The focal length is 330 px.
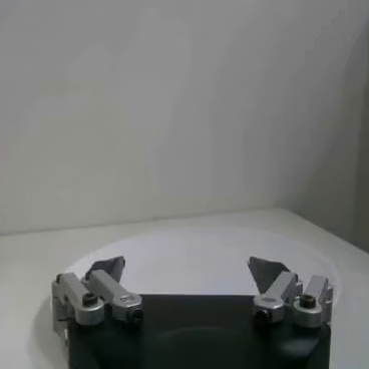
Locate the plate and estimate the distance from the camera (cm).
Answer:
[188,249], 51.3 cm

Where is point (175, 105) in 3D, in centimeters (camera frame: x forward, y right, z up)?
(68.4, -2.1, 16.4)

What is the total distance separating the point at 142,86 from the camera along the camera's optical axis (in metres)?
0.67

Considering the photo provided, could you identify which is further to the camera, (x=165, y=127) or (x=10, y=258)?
(x=165, y=127)

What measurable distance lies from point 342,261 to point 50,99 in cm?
58.8

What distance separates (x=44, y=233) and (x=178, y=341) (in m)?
0.61

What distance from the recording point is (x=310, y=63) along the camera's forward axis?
2.348ft

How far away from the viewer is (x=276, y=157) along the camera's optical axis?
73.8cm

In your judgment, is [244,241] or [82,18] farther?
[82,18]

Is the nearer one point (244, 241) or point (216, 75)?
point (244, 241)

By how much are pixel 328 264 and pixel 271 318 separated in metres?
0.27

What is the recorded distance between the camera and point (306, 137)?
74.2 centimetres

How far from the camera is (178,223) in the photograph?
681 millimetres

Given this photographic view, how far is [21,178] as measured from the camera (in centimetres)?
66.1

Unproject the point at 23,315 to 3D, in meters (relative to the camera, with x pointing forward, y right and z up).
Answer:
(0.361, -0.182, -0.148)

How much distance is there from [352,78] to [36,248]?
74.4 centimetres

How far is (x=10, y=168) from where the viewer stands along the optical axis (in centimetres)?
65.5

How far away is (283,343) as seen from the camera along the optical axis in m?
0.13
